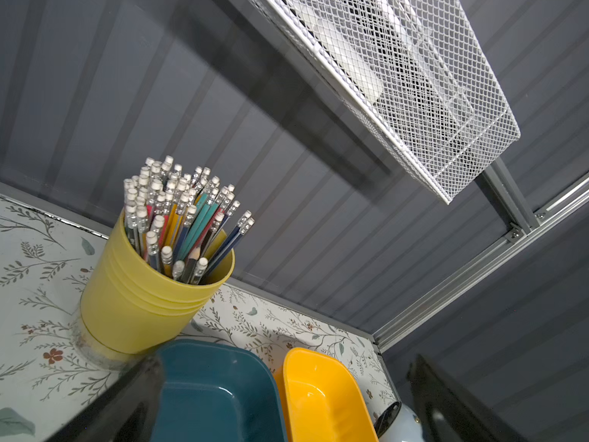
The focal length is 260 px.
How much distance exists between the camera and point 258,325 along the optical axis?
0.456 m

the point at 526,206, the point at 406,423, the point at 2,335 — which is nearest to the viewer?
the point at 2,335

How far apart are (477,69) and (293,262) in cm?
40.2

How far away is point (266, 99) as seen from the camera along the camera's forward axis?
0.355 meters

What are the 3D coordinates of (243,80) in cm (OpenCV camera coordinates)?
(-6.9, -17.3, 33.6)

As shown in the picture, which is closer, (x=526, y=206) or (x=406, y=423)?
(x=406, y=423)

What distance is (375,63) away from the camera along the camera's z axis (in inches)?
11.97

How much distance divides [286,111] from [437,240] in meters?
0.445

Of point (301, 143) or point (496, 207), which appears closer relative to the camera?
point (301, 143)

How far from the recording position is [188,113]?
0.343 metres

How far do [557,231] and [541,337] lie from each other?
217 millimetres

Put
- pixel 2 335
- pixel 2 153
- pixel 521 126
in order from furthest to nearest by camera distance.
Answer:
pixel 521 126
pixel 2 153
pixel 2 335

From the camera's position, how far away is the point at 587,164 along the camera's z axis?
21.69 inches

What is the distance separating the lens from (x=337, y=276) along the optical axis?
594mm

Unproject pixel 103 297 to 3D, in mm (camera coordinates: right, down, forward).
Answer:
(-169, 63, 220)

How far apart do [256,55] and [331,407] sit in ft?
1.662

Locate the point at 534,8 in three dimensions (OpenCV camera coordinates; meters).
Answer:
(0.327, -0.272, 0.364)

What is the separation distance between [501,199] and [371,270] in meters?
0.294

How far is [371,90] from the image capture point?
0.267 meters

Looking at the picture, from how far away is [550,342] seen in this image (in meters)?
0.517

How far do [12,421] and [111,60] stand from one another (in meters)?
0.344

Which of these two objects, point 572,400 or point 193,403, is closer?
point 193,403

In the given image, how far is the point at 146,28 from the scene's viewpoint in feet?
0.938
